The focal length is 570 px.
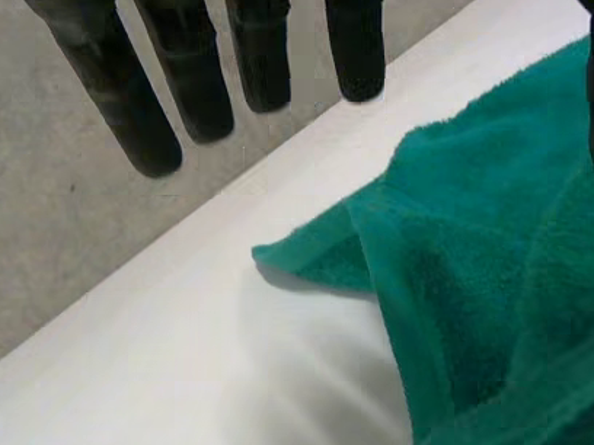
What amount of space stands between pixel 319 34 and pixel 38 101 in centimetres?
33.1

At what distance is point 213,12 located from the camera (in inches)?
26.95

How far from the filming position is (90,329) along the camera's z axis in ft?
1.81

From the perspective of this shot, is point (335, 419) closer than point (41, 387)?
Yes

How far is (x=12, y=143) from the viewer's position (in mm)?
627

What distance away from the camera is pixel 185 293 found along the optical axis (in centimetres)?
48.8

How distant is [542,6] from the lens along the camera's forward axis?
62.9 centimetres

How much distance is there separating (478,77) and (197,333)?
353 millimetres

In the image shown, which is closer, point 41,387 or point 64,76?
point 41,387

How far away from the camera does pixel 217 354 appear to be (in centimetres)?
36.5

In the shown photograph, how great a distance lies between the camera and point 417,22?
78.5 centimetres

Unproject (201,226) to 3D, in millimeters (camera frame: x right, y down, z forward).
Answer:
(-100, 5, 628)

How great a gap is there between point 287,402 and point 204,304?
179 mm

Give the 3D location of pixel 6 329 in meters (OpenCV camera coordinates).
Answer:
(-0.311, 0.117, 0.644)

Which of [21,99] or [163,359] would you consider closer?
[163,359]

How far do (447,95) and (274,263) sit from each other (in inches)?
9.96

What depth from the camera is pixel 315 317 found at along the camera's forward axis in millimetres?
334
